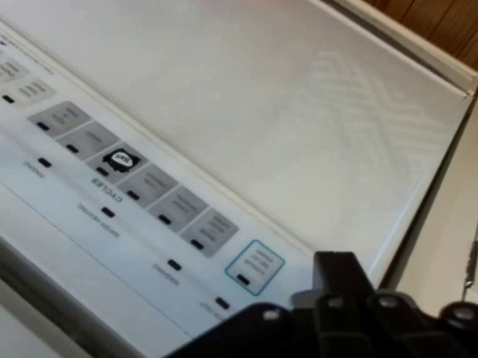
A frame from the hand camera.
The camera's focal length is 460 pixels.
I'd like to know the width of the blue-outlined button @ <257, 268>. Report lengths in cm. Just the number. 1.8
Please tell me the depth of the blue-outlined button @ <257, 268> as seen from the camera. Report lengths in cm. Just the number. 20.0
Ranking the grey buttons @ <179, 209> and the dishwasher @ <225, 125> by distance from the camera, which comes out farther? dishwasher
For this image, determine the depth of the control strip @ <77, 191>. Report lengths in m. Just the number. 0.194
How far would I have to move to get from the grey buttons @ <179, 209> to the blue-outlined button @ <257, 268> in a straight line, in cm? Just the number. 4.4
